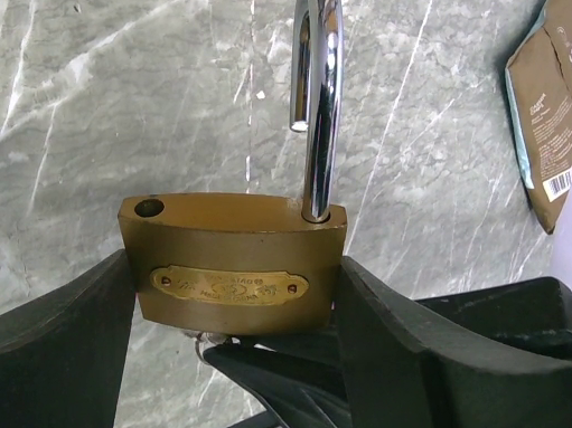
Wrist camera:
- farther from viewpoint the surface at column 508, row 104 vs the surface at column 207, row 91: surface at column 508, row 104
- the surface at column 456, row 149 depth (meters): 0.477
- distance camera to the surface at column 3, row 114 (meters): 0.206
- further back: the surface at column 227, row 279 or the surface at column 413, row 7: surface at column 413, row 7
